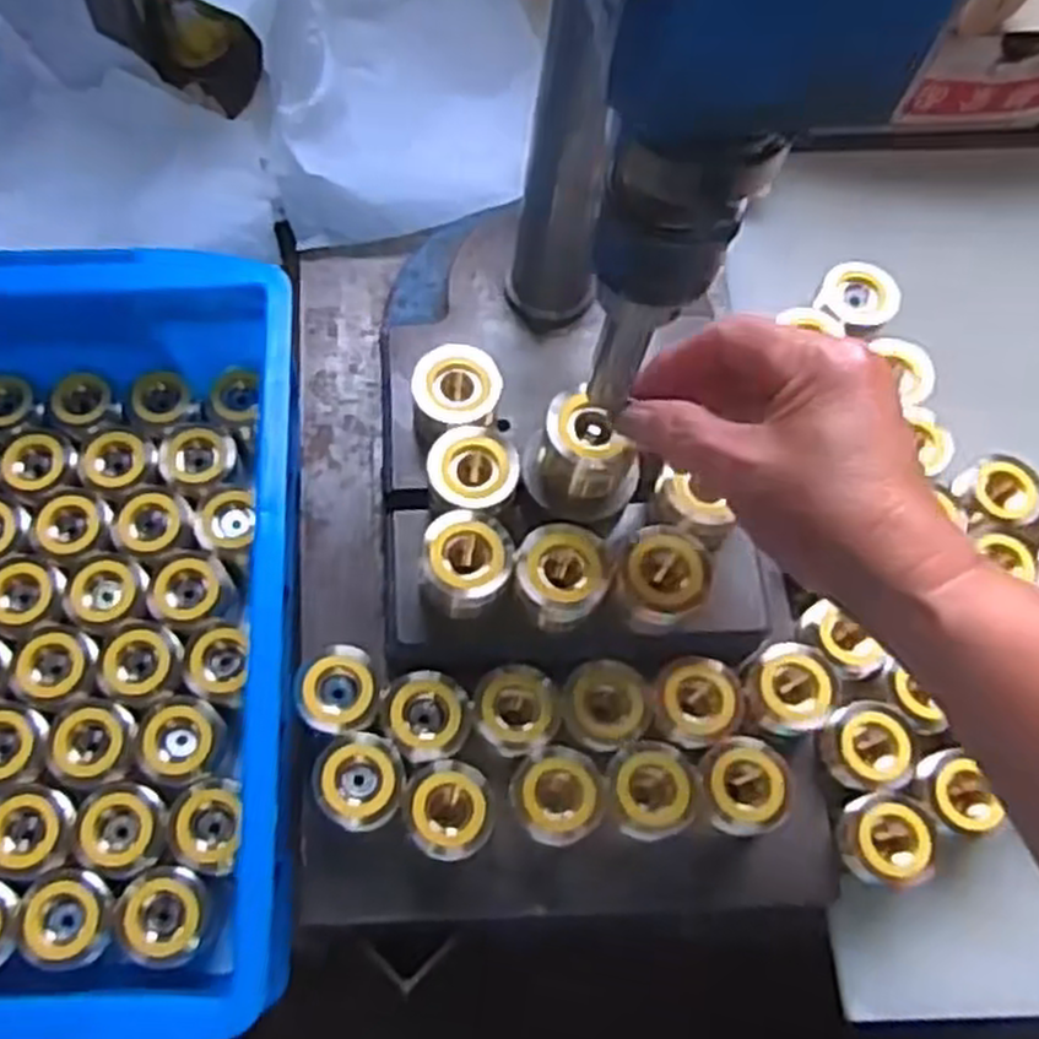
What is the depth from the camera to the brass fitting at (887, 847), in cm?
44.7
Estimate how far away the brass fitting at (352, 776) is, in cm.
44.7
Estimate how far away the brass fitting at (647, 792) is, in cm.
44.6
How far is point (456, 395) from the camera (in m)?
0.449
